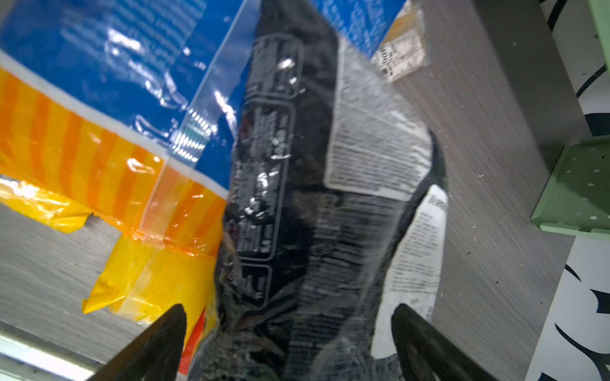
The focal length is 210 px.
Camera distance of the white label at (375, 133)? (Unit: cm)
About 9.9 centimetres
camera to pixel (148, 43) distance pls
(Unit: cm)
About 8.5 centimetres
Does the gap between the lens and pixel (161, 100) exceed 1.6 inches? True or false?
True
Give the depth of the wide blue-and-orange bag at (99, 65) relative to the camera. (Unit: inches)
About 3.2 inches
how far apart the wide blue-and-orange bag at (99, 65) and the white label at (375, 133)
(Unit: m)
About 0.115 metres
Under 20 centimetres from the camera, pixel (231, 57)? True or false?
True
